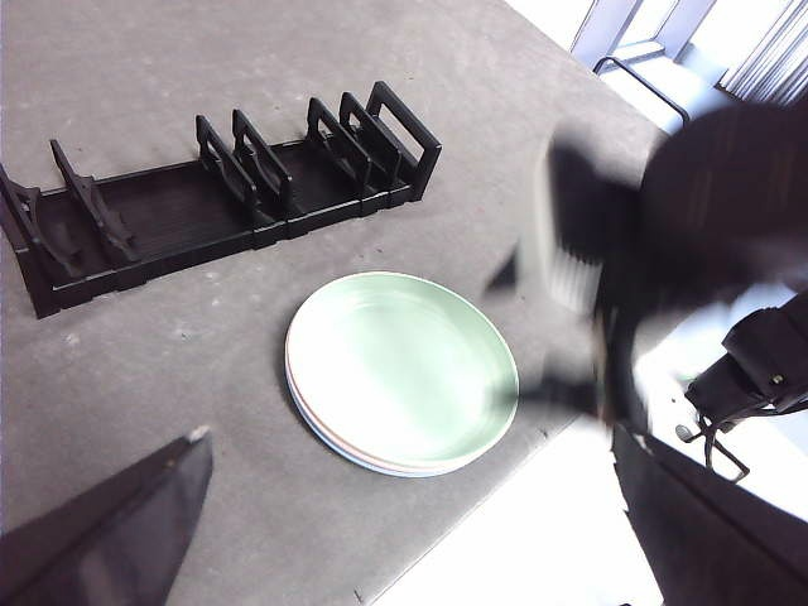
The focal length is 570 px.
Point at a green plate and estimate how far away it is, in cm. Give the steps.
Location: (402, 373)
Edges: (287, 362), (516, 381)
Span in pixels = sqrt((516 - 287)^2 + (381 - 362)^2) = 230 px
Physical span: about 21.1 cm
Depth = focal length * physical span / span in pixels = 570 * 21.1 / 230 = 52.3 cm
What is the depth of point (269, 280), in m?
0.541
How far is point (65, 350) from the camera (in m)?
0.443
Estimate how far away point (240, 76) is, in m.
0.716
